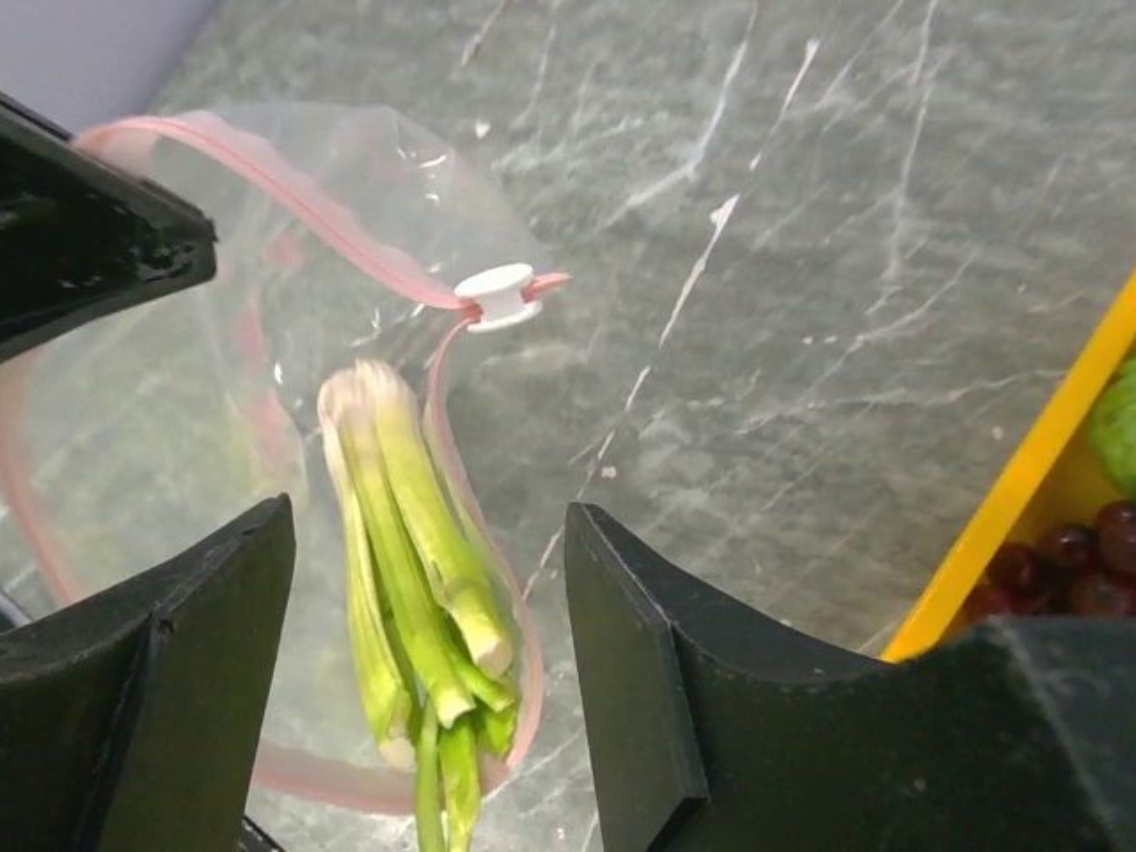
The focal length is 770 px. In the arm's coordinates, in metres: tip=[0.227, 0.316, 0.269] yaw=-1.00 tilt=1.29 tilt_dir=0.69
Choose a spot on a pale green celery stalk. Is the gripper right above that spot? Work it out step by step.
Pale green celery stalk: pixel (453, 563)
Going straight down, the gripper lands at: (650, 656)
Error right in the image ≈ -0.018 m
Error up in the image ≈ 0.005 m
Image right, in the arm's axes = (cos(yaw), sin(yaw)) = (cos(-1.00), sin(-1.00)) = (0.540, -0.841)
Image up, in the arm's axes = (-sin(yaw), cos(yaw)) = (0.841, 0.540)
Move = error right × image right + error up × image up = -0.018 × (0.540, -0.841) + 0.005 × (0.841, 0.540) = (-0.006, 0.018) m
Goal = tip + move = (0.227, 0.316) + (-0.006, 0.018) = (0.221, 0.334) m
Length of the move = √((-0.006)² + 0.018²) = 0.019 m
Lined up (within 0.02 m)? 0.019 < 0.02, so yes
